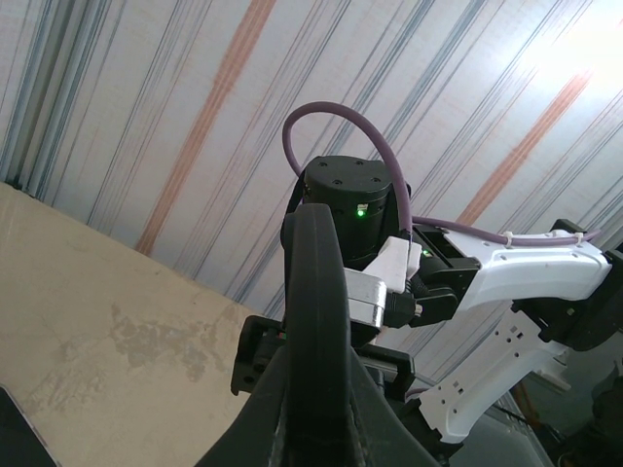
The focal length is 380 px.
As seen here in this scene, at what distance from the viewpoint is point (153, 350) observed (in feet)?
1.794

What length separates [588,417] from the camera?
7.190ft

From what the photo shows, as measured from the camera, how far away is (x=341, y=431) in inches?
2.57

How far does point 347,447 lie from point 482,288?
29.7 centimetres

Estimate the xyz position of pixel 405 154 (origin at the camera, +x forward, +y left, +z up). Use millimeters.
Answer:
(706, -182, 143)

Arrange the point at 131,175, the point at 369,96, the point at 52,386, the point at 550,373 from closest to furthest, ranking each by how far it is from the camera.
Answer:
the point at 52,386 < the point at 369,96 < the point at 131,175 < the point at 550,373

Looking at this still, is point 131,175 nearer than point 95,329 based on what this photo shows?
No

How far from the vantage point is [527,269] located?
1.132ft

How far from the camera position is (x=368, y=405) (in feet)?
0.211

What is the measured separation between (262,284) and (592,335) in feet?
1.880

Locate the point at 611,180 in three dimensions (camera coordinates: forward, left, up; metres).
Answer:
(0.724, -0.587, 0.098)

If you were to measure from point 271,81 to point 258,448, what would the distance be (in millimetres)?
673

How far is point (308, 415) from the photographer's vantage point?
0.065 metres

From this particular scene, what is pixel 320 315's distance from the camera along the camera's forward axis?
6.8 centimetres

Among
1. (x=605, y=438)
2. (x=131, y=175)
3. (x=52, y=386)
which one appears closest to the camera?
(x=52, y=386)

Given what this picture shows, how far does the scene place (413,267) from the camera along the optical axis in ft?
0.610

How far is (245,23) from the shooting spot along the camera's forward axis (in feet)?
2.049

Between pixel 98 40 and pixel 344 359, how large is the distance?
753mm

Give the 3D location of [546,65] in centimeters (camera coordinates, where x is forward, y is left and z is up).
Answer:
(64.5, -41.1, 28.5)

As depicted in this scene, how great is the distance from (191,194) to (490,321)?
27.36 inches

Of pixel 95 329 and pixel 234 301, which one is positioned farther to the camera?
pixel 234 301

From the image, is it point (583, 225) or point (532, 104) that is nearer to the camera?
point (532, 104)

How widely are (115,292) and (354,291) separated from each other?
0.547 meters
